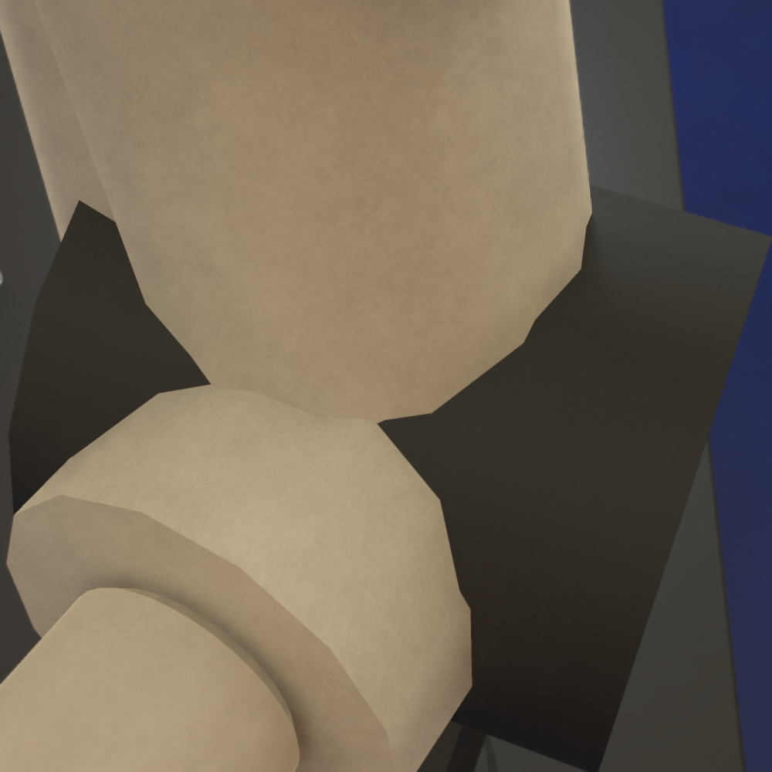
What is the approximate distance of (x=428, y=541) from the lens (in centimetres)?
24.3

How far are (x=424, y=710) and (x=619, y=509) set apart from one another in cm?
4.5

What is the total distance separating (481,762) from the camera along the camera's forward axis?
1.883ft

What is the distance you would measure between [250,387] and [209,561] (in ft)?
0.106

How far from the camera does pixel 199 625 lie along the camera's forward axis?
0.237m

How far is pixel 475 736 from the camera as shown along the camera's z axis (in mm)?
501

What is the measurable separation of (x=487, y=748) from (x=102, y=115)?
1.330 ft

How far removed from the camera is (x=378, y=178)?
8.45 inches

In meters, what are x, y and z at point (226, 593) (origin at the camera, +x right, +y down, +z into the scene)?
(-0.024, 0.031, 0.232)

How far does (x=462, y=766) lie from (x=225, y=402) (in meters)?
0.274

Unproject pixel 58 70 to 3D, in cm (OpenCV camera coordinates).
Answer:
(-5.0, -4.8, 23.5)

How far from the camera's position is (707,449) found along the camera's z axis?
71.0 cm

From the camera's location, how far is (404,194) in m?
0.218

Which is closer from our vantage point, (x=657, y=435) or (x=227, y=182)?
(x=227, y=182)

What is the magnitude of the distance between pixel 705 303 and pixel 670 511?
0.120ft

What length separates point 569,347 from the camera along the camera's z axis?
24.5 cm

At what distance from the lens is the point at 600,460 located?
0.785 ft

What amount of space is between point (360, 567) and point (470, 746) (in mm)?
278

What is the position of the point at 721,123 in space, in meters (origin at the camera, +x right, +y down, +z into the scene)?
(0.400, -0.314, 1.823)
